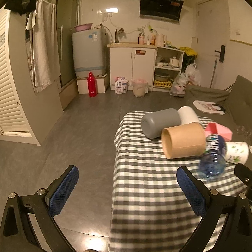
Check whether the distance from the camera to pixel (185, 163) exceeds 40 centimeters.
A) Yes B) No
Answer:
B)
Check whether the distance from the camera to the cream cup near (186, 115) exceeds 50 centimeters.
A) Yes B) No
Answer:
B)
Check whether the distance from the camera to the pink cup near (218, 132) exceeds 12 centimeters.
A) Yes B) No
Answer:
A)
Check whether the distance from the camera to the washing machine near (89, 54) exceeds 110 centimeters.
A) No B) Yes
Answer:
B)
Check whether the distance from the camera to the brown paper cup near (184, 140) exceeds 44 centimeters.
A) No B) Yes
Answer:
A)
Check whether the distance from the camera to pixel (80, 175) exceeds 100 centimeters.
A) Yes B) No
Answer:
B)
